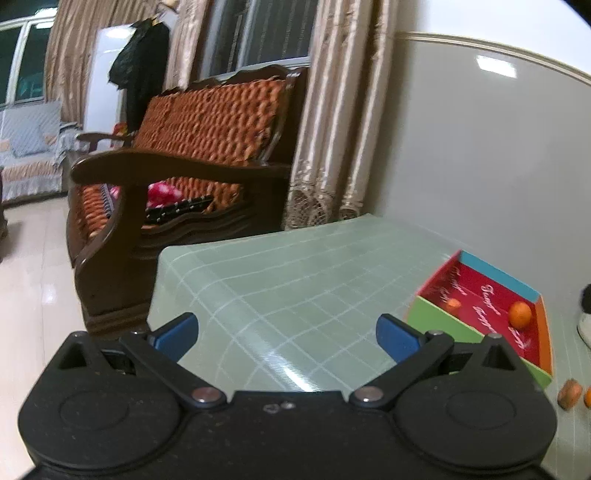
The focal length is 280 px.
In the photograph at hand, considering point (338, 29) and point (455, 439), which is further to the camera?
point (338, 29)

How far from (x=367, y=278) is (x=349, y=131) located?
0.426 m

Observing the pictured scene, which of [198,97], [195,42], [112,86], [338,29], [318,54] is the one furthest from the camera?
[112,86]

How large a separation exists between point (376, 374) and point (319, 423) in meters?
0.183

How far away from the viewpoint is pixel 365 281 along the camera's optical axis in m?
0.362

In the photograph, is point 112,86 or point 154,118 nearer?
point 154,118

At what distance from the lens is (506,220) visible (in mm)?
477

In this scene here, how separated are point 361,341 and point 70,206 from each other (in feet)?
3.505

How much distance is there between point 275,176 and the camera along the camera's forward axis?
736 millimetres

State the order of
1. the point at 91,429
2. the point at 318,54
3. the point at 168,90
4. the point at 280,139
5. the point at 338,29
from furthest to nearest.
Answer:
the point at 168,90
the point at 280,139
the point at 318,54
the point at 338,29
the point at 91,429

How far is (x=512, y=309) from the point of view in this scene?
0.305 metres

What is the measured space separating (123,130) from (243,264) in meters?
2.091

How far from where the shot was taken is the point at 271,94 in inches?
29.52

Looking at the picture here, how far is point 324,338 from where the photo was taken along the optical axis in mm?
243

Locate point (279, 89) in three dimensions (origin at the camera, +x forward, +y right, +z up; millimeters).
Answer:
(728, -34, 482)

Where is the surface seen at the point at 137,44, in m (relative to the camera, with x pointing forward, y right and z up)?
(1.395, -1.154, 1.547)

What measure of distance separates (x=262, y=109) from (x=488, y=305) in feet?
2.541

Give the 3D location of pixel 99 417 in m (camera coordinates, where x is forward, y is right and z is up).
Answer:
(0.042, -0.043, -0.038)

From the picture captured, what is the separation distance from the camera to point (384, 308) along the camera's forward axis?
30.6 cm

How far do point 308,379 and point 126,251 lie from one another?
521 millimetres

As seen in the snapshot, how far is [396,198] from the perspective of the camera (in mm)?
681

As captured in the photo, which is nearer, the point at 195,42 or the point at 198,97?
the point at 198,97

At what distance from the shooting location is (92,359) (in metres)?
0.065
